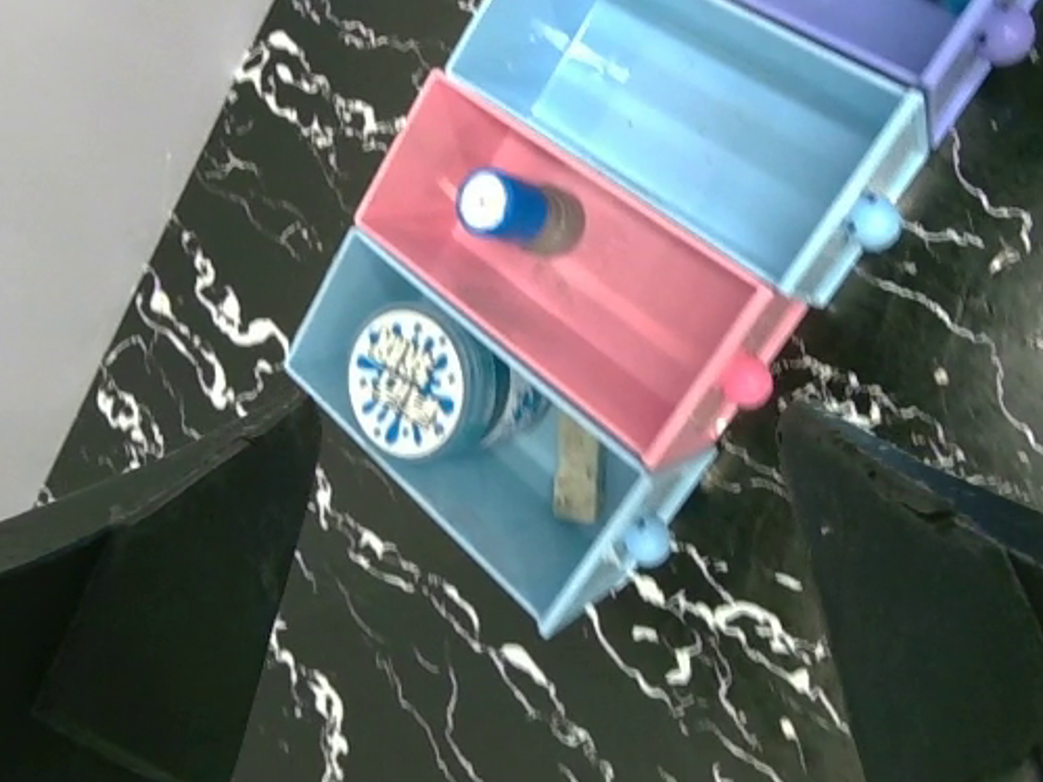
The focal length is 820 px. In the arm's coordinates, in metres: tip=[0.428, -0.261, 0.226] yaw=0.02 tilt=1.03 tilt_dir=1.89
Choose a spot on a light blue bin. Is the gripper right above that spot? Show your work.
Light blue bin: at (726, 118)
Going straight down, the gripper lands at: (756, 401)
Gap right in the image ~ -0.018 m
Gap up in the image ~ 0.119 m
Image right, in the arm's axes = (cos(yaw), sin(yaw)) = (cos(0.02), sin(0.02)) = (1.000, 0.020)
Image up, in the arm's axes = (-sin(yaw), cos(yaw)) = (-0.020, 1.000)
Move = gap right * image right + gap up * image up = -0.018 * (1.000, 0.020) + 0.119 * (-0.020, 1.000) = (-0.020, 0.119) m
Goal = tip + move = (0.428, -0.261) + (-0.020, 0.119) = (0.408, -0.142) m
Length of the move = sqrt((-0.020)**2 + 0.119**2) = 0.121 m
Lined up (within 0.02 m)? 0.121 >= 0.02, so no
